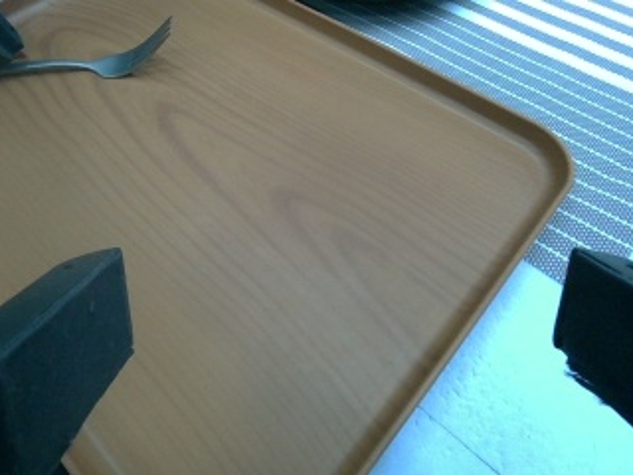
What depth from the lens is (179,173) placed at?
0.231m

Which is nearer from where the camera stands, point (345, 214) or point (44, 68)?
point (345, 214)

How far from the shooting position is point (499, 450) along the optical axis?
0.166 metres

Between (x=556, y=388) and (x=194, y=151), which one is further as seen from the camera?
(x=194, y=151)

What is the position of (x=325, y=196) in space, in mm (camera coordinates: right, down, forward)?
(4, -21, 223)

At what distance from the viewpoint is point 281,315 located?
0.621 ft

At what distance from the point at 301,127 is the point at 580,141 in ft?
0.523

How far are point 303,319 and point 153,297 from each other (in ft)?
0.227

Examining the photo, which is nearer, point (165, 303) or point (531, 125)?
point (165, 303)

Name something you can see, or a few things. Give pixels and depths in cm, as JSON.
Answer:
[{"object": "placemat", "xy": [614, 127], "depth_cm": 25.5}, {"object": "fork", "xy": [82, 64], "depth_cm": 27.5}, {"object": "tray", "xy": [279, 216], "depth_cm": 21.7}]

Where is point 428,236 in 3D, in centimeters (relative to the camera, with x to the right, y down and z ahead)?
(5.4, 0.0, 21.1)

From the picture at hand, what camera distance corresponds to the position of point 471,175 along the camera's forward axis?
9.10 inches

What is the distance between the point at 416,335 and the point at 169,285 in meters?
0.113

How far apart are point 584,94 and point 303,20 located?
0.187m

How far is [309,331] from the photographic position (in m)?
0.186

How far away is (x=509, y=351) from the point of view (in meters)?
0.186

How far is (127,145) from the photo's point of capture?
24.1 centimetres

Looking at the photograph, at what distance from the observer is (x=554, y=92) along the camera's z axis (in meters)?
0.270
